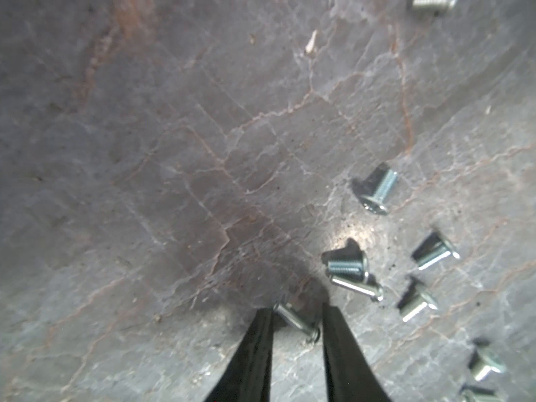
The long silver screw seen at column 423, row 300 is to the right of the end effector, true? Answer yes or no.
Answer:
yes
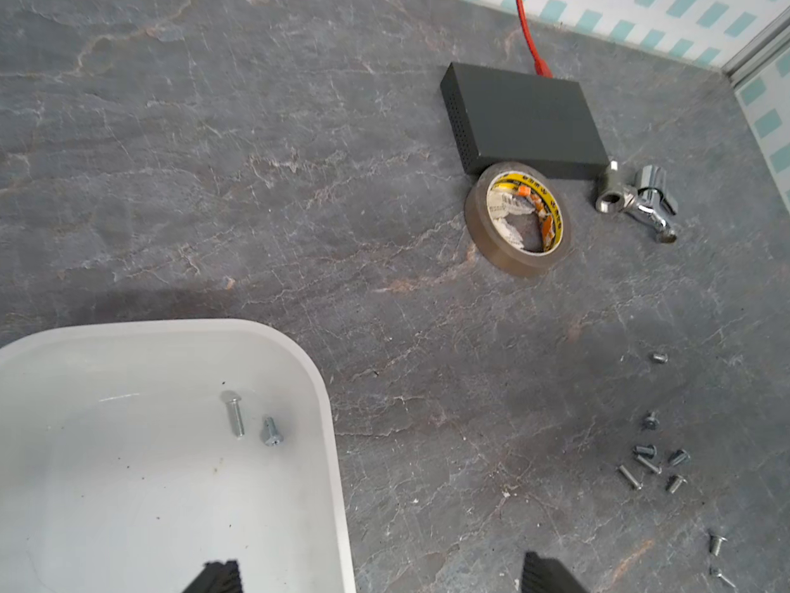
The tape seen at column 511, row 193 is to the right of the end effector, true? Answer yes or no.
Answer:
yes
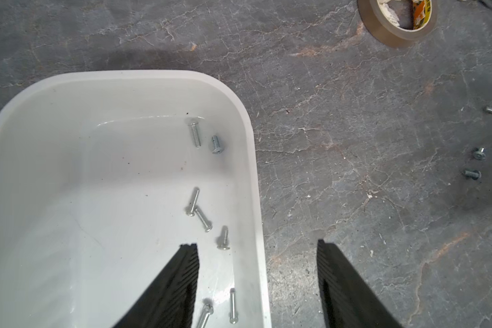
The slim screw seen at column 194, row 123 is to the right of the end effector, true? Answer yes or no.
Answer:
no
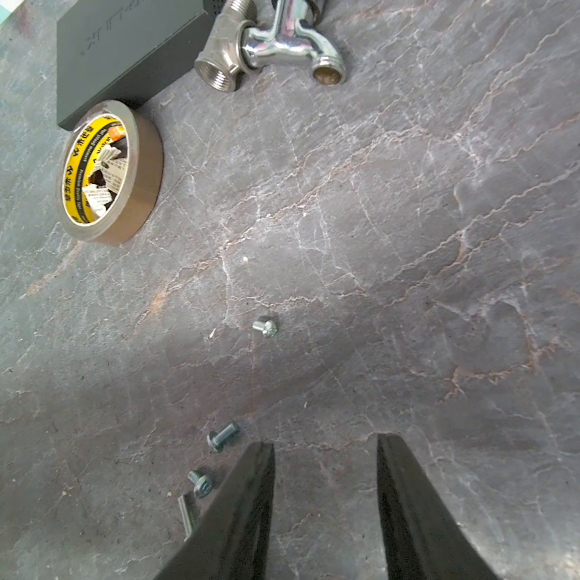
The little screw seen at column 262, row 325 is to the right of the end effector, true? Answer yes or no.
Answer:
no
